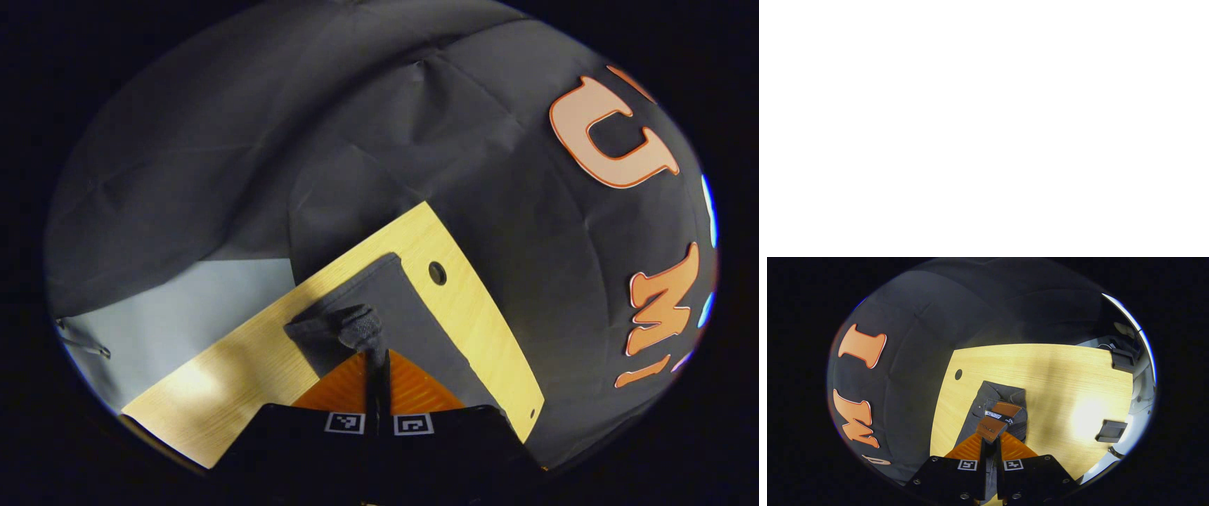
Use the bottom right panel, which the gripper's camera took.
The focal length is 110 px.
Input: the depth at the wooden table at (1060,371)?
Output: The wooden table at (1060,371) sits about 23.0 cm away.
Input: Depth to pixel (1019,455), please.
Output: That's 7.7 cm.
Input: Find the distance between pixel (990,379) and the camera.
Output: It's about 36.4 cm away.
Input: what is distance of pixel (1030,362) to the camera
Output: Close to 29.2 cm.
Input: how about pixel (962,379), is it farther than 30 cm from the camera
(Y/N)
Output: Y
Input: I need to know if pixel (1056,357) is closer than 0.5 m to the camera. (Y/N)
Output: Y
